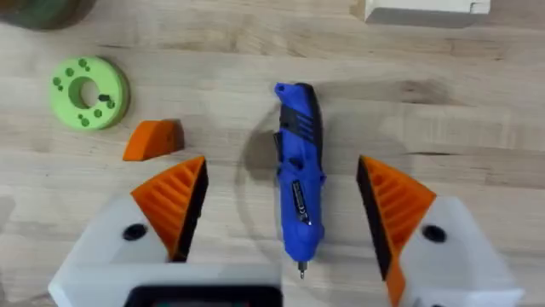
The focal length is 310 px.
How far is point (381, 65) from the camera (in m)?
0.365
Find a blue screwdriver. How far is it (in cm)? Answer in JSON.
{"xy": [300, 136], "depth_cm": 34.0}
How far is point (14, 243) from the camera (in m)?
0.408
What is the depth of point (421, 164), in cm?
37.3
